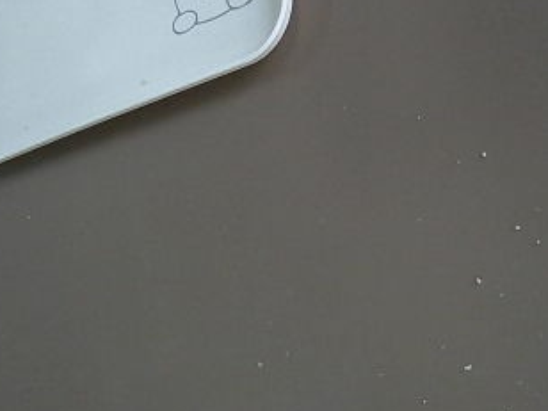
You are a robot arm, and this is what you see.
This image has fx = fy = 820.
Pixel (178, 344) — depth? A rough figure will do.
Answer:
about 48 cm
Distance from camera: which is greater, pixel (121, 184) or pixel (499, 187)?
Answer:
pixel (121, 184)
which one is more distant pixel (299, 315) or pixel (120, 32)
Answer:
pixel (120, 32)
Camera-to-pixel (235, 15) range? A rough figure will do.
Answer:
about 45 cm
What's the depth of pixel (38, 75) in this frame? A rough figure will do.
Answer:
about 55 cm
